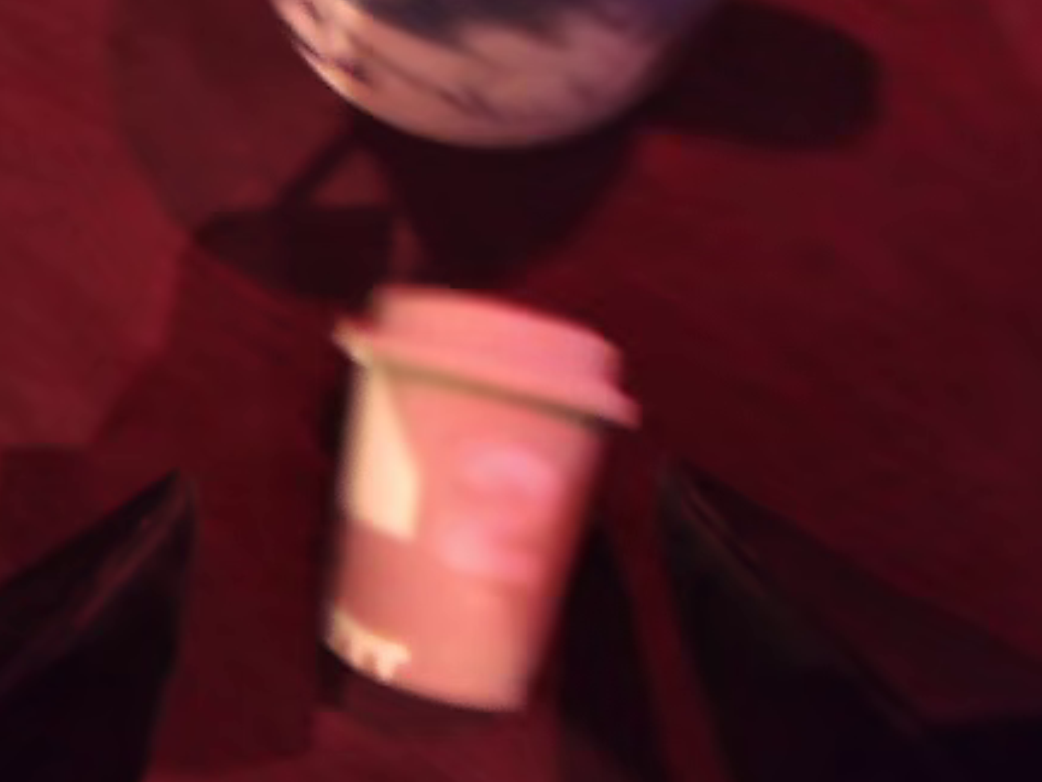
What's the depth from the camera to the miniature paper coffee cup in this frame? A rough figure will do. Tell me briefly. Roughly 13 cm from the viewpoint.
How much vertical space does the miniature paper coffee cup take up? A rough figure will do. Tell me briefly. I'd say 3 cm.
